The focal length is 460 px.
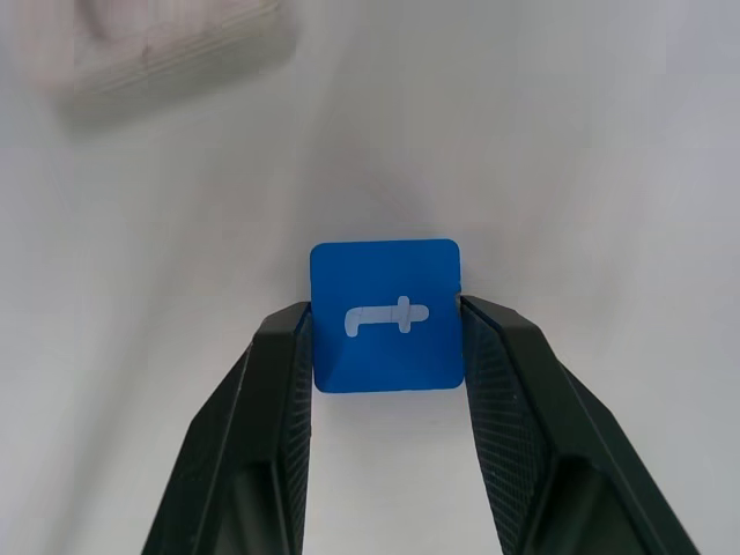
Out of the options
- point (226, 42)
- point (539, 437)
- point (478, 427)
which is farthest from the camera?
point (226, 42)

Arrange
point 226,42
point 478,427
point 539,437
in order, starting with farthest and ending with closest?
point 226,42
point 478,427
point 539,437

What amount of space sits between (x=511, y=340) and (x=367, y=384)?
3.5 cm

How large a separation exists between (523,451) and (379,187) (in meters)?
0.078

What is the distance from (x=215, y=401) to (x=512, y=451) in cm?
4.4

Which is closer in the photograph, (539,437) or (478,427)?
(539,437)

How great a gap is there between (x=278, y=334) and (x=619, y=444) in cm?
5.2

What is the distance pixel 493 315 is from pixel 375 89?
0.240ft

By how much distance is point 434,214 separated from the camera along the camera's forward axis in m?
0.123

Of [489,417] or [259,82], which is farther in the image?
[259,82]

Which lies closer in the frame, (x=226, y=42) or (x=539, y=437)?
(x=539, y=437)

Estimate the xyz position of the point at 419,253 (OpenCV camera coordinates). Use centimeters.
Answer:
(1.2, -0.5, 9.8)

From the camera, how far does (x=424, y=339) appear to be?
3.79 inches

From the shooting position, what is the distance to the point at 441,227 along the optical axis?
123 mm

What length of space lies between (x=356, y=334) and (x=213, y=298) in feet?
0.152

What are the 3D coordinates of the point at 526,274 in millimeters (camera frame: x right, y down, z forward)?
(43, 0, 123)

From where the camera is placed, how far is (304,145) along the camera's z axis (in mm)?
123

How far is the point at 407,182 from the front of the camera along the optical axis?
12.3 centimetres

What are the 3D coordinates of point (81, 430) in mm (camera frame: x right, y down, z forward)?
(-75, 42, 122)

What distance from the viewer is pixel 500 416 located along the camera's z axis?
0.072 metres

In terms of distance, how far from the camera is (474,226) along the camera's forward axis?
0.123 meters

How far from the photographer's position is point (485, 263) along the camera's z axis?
0.122 m

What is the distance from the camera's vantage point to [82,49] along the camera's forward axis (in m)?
0.110
